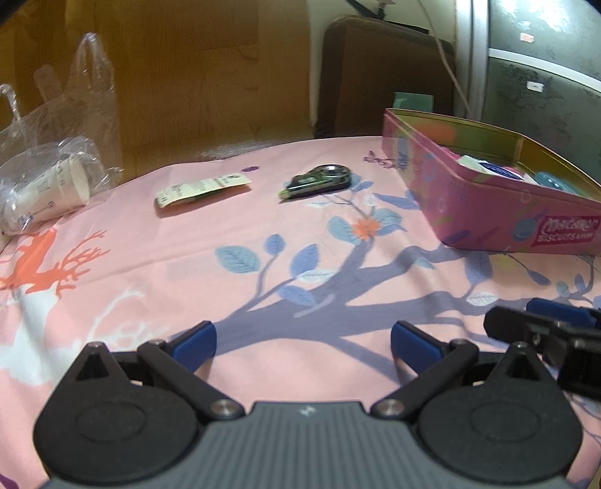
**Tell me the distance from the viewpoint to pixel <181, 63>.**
13.0 in

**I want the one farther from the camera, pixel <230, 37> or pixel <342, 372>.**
pixel <230, 37>

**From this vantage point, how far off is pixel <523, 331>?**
4.1 in

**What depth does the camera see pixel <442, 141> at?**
17.3 in

